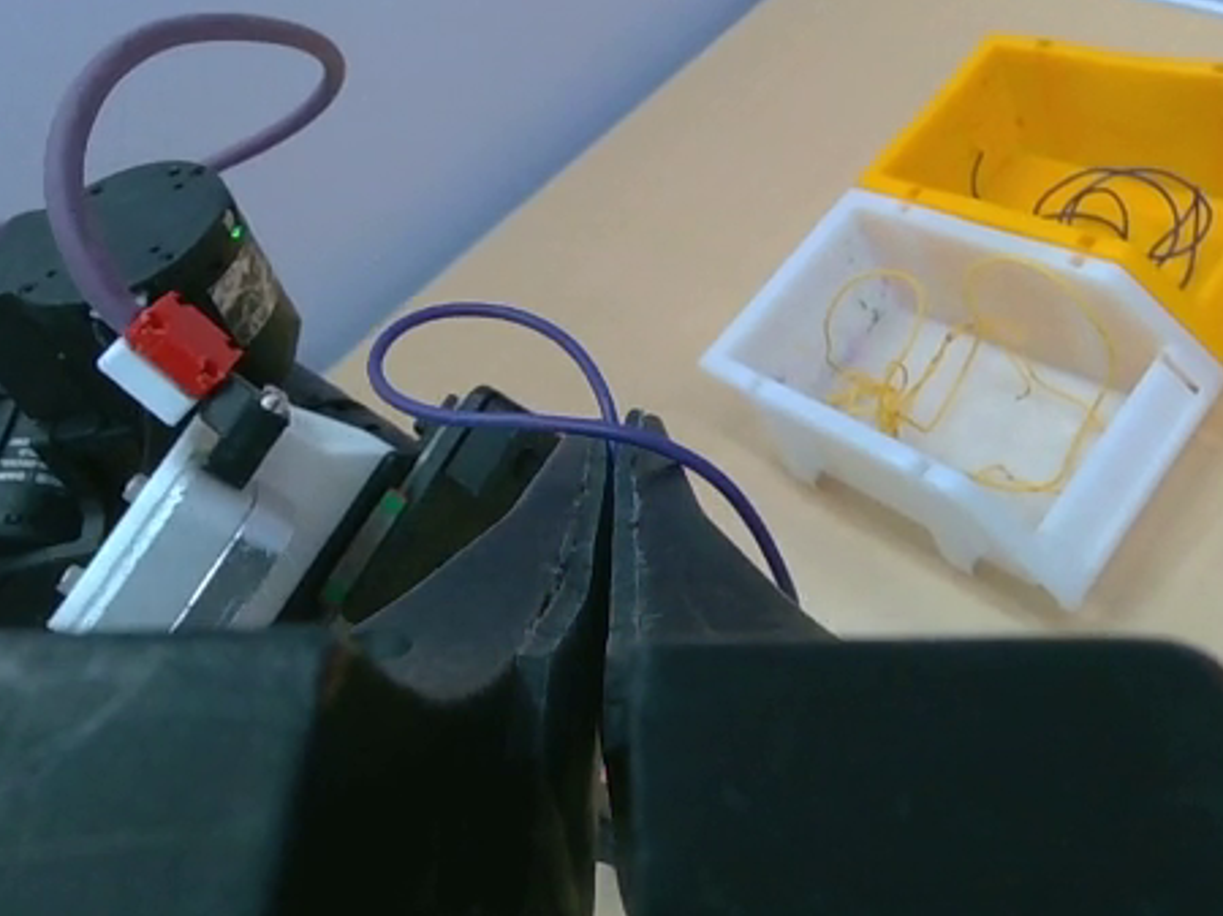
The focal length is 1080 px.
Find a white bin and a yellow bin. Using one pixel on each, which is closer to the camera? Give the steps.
White bin: at (1077, 338), depth ≈ 45.9 cm
Yellow bin: at (1180, 172), depth ≈ 52.1 cm
Comparison: 45.9 < 52.1
Answer: white bin
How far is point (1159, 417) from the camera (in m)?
0.42
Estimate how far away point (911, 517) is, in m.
0.47
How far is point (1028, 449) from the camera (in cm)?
47.0
